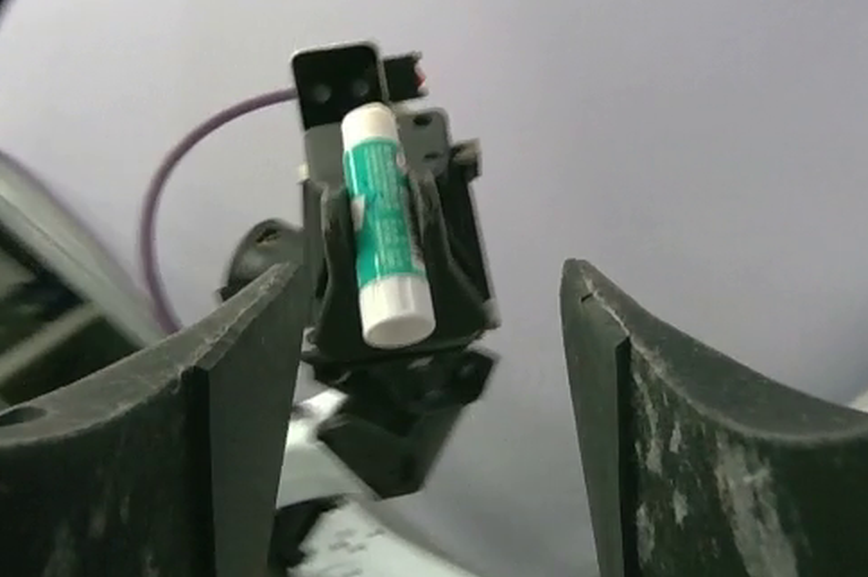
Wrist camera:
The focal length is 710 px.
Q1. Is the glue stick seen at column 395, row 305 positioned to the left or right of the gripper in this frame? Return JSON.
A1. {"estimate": "left"}

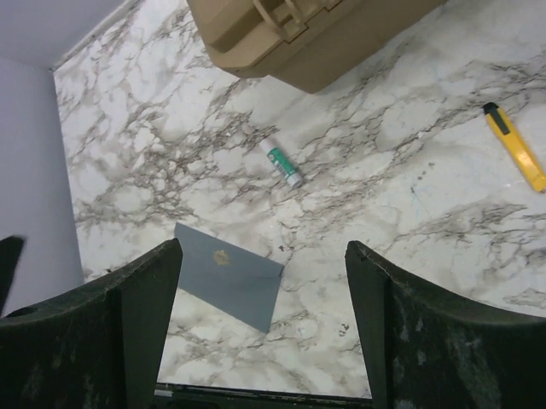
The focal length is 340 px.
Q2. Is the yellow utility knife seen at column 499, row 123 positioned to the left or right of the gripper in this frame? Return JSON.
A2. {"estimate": "right"}

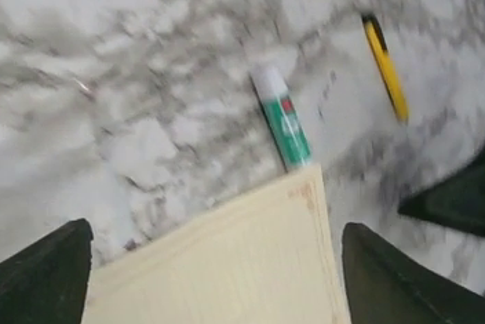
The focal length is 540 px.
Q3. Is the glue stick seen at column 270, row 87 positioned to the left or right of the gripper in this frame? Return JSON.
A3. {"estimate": "right"}

